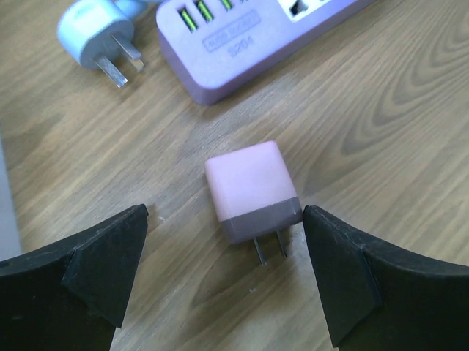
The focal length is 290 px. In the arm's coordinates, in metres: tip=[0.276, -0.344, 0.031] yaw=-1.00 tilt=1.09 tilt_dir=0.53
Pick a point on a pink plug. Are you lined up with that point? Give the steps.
Pink plug: pixel (256, 201)
Spot straight below the gripper: (225, 210)
Gap right in the image ≈ 0.015 m
Gap up in the image ≈ 0.003 m
Image right, in the arm's axes = (cos(yaw), sin(yaw)) = (cos(-1.00), sin(-1.00)) = (0.540, -0.841)
Image up, in the arm's axes = (-sin(yaw), cos(yaw)) = (0.841, 0.540)
Move = gap right · image right + gap up · image up = 0.015 · (0.540, -0.841) + 0.003 · (0.841, 0.540) = (0.011, -0.011) m
Goal = tip + move = (0.276, -0.344) + (0.011, -0.011) = (0.287, -0.355) m
Length of the move = √(0.011² + (-0.011)²) = 0.016 m
Lined up (within 0.02 m)? 0.016 < 0.02, so yes
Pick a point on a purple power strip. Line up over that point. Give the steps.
Purple power strip: pixel (217, 49)
Spot straight below the gripper: (225, 210)
Gap right in the image ≈ -0.006 m
Gap up in the image ≈ 0.078 m
Image right, in the arm's axes = (cos(yaw), sin(yaw)) = (cos(-1.00), sin(-1.00)) = (0.540, -0.841)
Image up, in the arm's axes = (-sin(yaw), cos(yaw)) = (0.841, 0.540)
Move = gap right · image right + gap up · image up = -0.006 · (0.540, -0.841) + 0.078 · (0.841, 0.540) = (0.062, 0.047) m
Goal = tip + move = (0.276, -0.344) + (0.062, 0.047) = (0.338, -0.297) m
Length of the move = √(0.062² + 0.047²) = 0.078 m
Lined up to begin with (within 0.02 m)? 0.078 ≥ 0.02, so no
